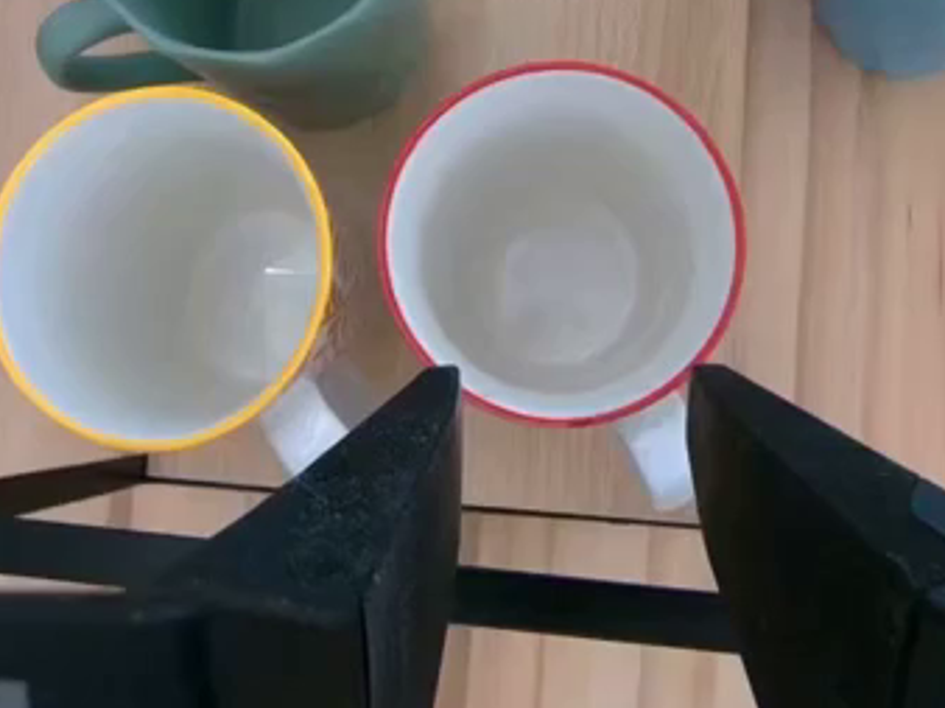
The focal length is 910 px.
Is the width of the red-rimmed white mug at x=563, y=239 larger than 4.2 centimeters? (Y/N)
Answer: Y.
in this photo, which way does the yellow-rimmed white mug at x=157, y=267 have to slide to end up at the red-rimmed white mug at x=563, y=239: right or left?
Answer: Right.
